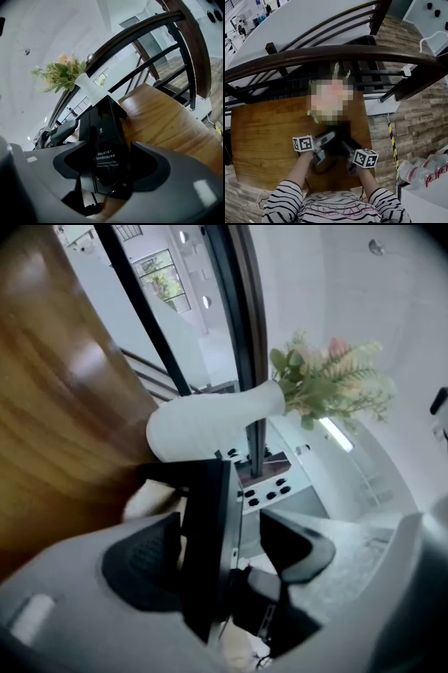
1. Please identify which of the point at 185,341 and the point at 141,408 is nearest the camera. Reply in plain English.
Closer: the point at 141,408
2. camera distance: the point at 135,478 less than the point at 208,360?
Yep.
3. Range to the white vase @ 212,422? [mm] Reply in plain English.
177 mm, roughly.
4. Could you tell me how far apart the point at 200,417 and the white vase @ 212,422 really are? [mm] Reply in plain English.
My estimate is 17 mm.
5. Range to the point at 200,417? [mm] Reply in plain English.
Somewhere near 173 mm.
